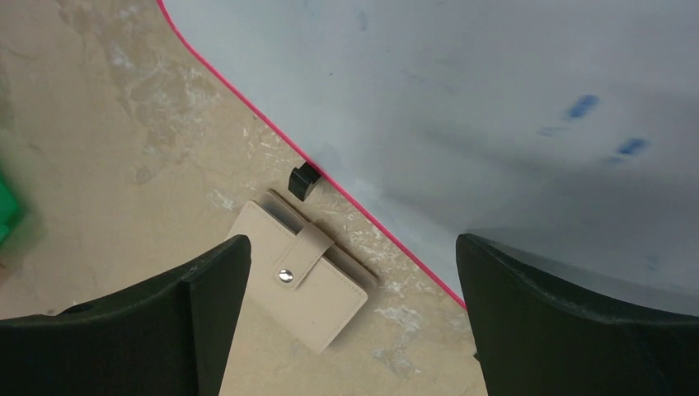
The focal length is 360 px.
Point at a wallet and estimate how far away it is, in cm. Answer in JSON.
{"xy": [309, 284], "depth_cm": 24.3}
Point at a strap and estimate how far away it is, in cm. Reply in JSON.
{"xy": [304, 252], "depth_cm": 23.6}
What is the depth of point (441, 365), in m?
0.249
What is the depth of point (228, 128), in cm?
25.4
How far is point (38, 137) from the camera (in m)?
0.322
